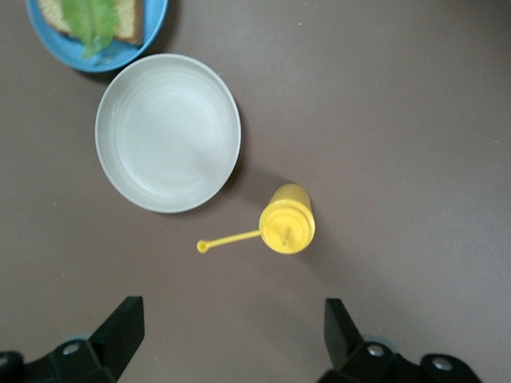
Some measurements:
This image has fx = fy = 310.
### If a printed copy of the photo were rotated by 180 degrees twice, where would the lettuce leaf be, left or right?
Left.

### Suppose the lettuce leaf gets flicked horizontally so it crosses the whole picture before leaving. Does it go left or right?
Right.

